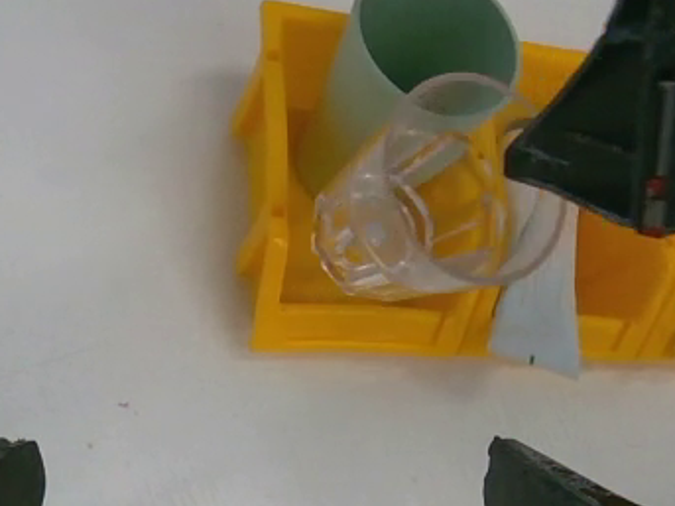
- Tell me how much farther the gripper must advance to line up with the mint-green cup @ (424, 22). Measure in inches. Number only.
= 12.2
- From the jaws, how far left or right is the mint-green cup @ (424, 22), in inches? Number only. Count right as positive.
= 3.2
